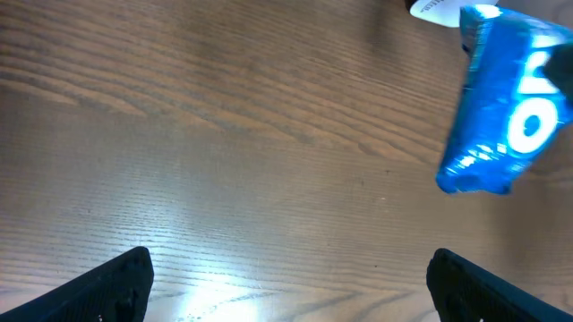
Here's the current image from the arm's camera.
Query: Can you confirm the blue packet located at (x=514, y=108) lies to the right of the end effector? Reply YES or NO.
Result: YES
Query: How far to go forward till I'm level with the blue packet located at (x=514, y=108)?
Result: 8.3 cm
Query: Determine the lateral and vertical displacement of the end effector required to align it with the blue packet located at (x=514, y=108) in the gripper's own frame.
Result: 12.3 cm to the right, 2.9 cm up
